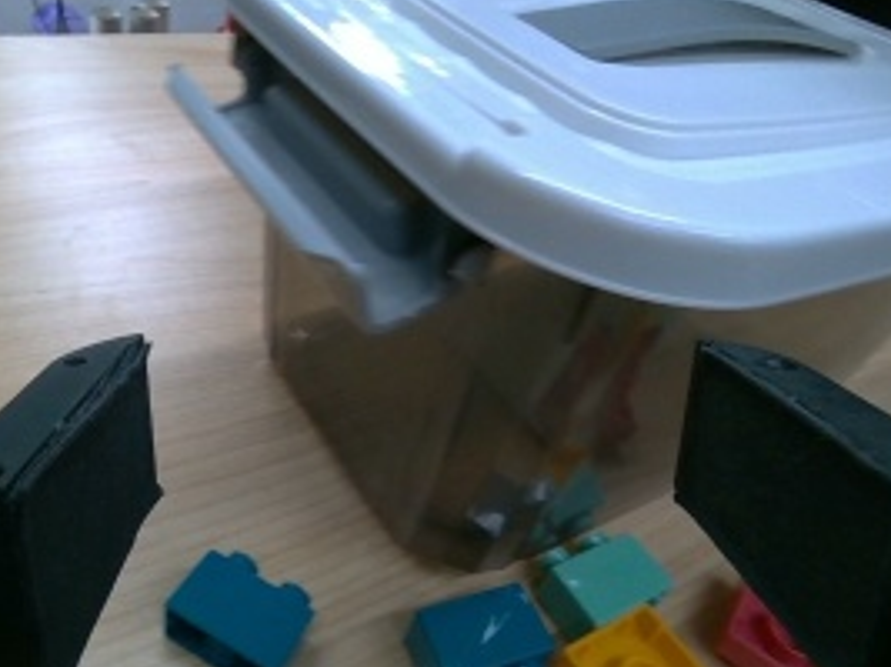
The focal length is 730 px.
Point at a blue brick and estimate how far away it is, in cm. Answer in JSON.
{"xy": [238, 615], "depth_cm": 17.3}
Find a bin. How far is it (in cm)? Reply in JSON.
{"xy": [592, 158], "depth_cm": 12.6}
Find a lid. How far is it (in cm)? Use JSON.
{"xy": [719, 148], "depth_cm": 14.0}
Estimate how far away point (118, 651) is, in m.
0.176
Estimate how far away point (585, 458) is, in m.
0.182
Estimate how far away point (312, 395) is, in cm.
23.7
